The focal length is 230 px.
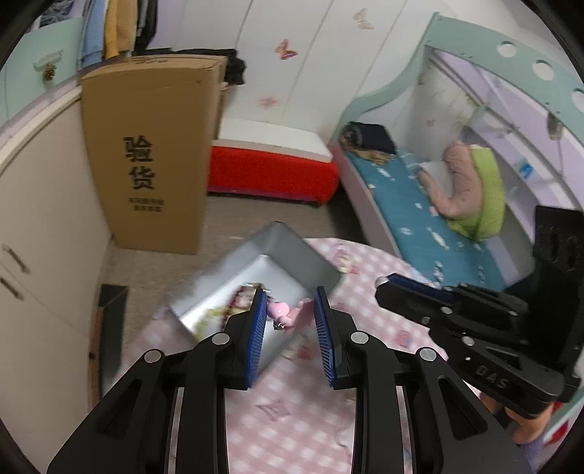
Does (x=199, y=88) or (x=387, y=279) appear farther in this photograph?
(x=199, y=88)

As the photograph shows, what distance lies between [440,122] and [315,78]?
1125 millimetres

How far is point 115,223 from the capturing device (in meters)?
0.78

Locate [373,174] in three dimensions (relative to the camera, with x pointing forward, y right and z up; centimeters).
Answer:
(118.4, 48.5, 38.9)

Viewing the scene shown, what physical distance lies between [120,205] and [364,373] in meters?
0.97

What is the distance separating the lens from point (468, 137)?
4.476 ft

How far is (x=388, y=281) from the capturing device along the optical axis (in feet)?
0.46

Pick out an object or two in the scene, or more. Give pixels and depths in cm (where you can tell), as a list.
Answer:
- pink charm [290, 314]: 12.7 cm
- cabinet [40, 219]
- grey metal tin [310, 259]: 24.0 cm
- bed [420, 204]: 118.3 cm

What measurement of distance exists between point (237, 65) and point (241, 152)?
0.45m

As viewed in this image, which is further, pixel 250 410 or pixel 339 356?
pixel 250 410

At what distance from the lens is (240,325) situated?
0.09 meters

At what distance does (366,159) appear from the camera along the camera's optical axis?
126.2cm

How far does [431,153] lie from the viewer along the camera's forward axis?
161.1cm

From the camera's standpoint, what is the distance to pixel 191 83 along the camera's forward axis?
440mm

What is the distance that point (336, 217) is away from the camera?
150.1cm

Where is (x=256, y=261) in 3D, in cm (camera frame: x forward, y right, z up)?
(27.8, -3.9, -2.3)

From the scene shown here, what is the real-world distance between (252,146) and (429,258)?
1.02 meters

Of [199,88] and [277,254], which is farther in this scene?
[199,88]
